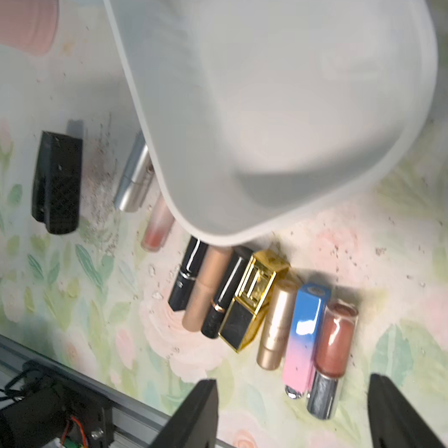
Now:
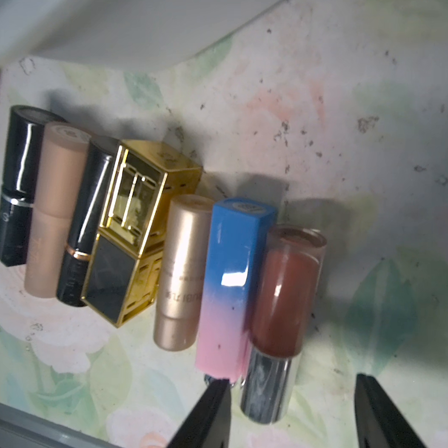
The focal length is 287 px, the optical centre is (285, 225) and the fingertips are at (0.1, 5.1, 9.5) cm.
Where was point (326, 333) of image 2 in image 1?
[359, 368]
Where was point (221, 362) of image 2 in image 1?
[297, 378]
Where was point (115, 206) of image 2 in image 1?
[245, 286]
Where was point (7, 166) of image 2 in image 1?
[185, 258]
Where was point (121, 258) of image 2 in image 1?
[244, 313]
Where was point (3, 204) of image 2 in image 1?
[179, 277]
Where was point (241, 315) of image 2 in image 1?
[311, 351]
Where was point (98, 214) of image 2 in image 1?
[235, 288]
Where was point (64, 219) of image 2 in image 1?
[211, 288]
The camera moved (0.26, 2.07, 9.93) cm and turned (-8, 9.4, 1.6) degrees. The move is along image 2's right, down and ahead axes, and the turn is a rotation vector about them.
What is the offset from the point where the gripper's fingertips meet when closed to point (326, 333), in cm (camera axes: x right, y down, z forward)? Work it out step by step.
Same point in image 1: (359, 368)
Lens distortion: small, but non-square pixels can throw off triangulation
Estimated depth ≈ 12.5 cm
Right of the camera ≈ 1.8 cm
Down from the camera ≈ 4.4 cm
Offset = (right, down, depth) − fingertips = (1.8, 4.4, 12.5) − (0.1, 5.1, 9.5) = (1.7, -0.7, 3.0) cm
Between the fingers? no
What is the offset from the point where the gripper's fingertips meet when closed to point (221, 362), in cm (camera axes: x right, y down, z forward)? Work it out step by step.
Same point in image 1: (297, 378)
Lens distortion: small
Corrected for the turn = (297, 378) rotated by (8, -9.4, -1.6) degrees = (254, 331)
Shift in x = 254 − 221 = 33 px
Pixels from centre = 254 − 285 = -31 px
Depth = (focal length × move right − pixels from centre × move ahead) / shift = (287 × 0.26 − (-31) × 9.93) / 33 = (74.62 − (-307.83)) / 33 = 382.45 / 33 = 11.6 cm
Right of the camera ≈ -2.6 cm
Down from the camera ≈ 5.1 cm
Offset = (right, down, depth) − fingertips = (-2.6, 5.1, 11.6) − (0.1, 5.1, 9.5) = (-2.7, 0.0, 2.1) cm
Between the fingers? no
